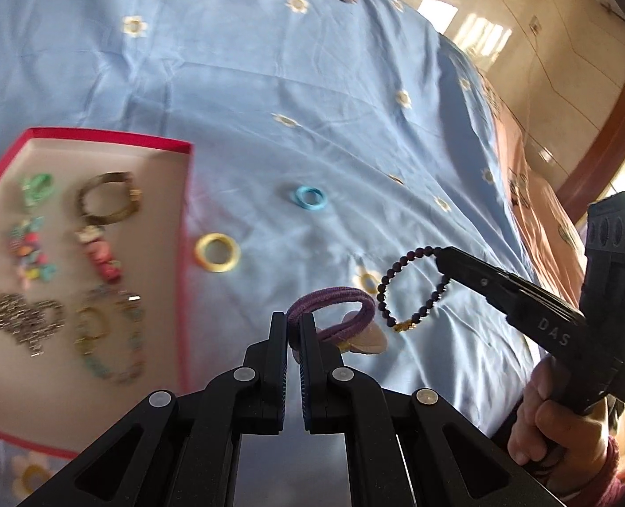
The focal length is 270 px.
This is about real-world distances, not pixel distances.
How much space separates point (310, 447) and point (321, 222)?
22.4 centimetres

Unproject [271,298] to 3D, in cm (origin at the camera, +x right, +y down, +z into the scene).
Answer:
(-3.2, 3.5, 21.1)

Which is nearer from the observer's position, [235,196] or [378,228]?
[235,196]

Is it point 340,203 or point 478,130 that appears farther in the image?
point 478,130

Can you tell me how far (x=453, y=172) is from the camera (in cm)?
63.2

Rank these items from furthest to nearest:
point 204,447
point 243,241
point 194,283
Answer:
point 243,241
point 194,283
point 204,447

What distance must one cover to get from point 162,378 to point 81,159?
0.771ft

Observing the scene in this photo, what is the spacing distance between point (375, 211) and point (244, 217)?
178mm

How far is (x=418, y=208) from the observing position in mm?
406

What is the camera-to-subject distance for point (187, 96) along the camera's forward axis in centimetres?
34.6

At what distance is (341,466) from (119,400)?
5.79 inches

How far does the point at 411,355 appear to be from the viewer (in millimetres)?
221

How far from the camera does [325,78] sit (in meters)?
0.471

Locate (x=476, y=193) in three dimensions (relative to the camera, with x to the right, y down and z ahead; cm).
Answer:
(44.0, -15.8, 62.5)

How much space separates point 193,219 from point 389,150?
17.59 inches

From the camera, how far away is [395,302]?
0.270 metres

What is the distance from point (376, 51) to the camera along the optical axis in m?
0.493

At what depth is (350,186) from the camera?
0.357 m

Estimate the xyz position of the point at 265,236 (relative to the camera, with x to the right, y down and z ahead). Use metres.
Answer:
(-0.045, -0.016, 0.256)

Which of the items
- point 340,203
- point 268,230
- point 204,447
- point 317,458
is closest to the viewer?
point 204,447

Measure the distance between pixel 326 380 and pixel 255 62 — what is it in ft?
1.704

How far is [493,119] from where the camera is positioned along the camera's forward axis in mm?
665

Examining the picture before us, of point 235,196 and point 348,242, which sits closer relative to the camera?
point 235,196
